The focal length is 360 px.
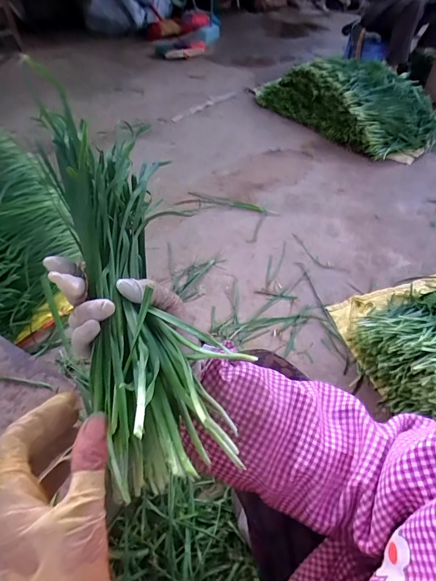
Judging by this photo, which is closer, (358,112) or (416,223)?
(416,223)

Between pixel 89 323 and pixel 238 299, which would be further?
pixel 238 299

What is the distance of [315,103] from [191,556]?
1648mm

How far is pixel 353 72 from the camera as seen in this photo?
1.61 m

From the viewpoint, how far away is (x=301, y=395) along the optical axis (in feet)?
1.15

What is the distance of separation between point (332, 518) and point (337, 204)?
1.17 metres

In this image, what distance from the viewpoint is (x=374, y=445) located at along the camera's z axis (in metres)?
0.32

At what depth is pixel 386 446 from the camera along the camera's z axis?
321mm

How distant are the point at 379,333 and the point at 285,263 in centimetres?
35.6

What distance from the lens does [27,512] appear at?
201 millimetres

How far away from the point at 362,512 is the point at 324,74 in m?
1.68

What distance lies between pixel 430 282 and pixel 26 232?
1.12 metres

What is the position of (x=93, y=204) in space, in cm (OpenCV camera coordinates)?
(-10.8, -7.6, 31.7)

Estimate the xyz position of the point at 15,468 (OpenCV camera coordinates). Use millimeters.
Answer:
(-121, 106, 217)

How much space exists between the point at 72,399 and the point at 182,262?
81.6 centimetres

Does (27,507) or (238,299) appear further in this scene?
(238,299)

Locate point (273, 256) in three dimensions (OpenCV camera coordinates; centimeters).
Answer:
(16.6, -10.3, 109.7)

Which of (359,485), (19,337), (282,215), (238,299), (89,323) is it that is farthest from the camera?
(282,215)

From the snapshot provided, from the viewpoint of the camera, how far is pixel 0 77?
1717mm

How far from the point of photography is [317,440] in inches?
12.89

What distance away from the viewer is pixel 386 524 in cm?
28.5

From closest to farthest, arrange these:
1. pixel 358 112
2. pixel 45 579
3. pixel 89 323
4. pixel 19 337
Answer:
pixel 45 579, pixel 89 323, pixel 19 337, pixel 358 112

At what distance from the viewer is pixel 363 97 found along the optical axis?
159.7cm
